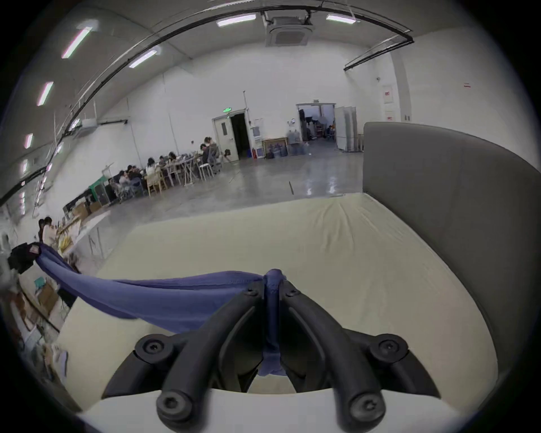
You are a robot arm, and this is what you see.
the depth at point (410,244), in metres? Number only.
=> 0.53
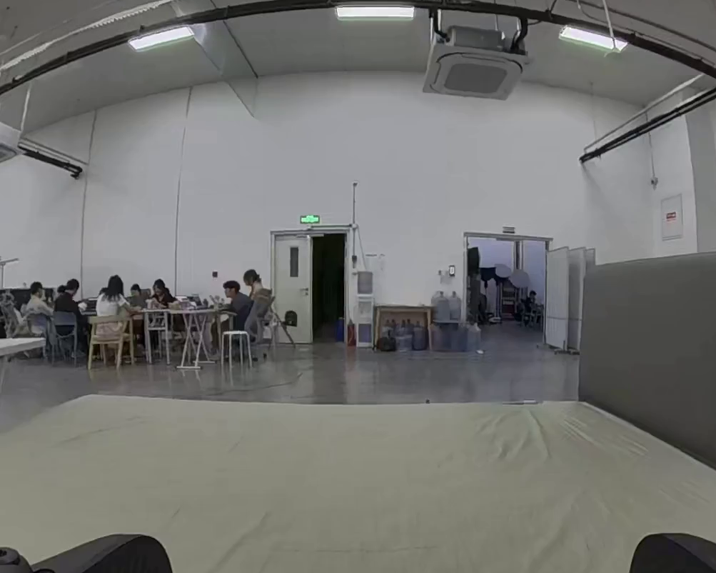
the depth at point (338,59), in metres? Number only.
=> 7.14
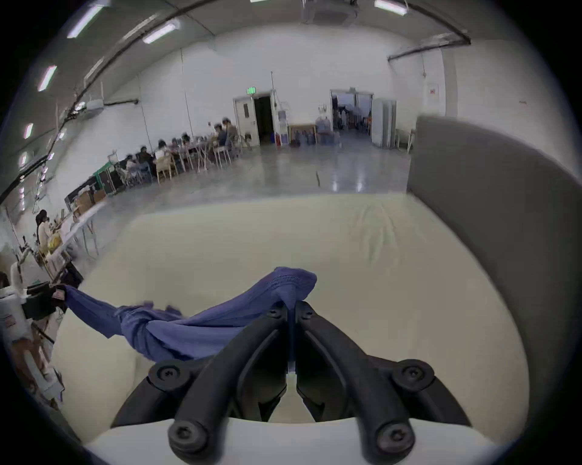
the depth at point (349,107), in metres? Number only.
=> 5.59
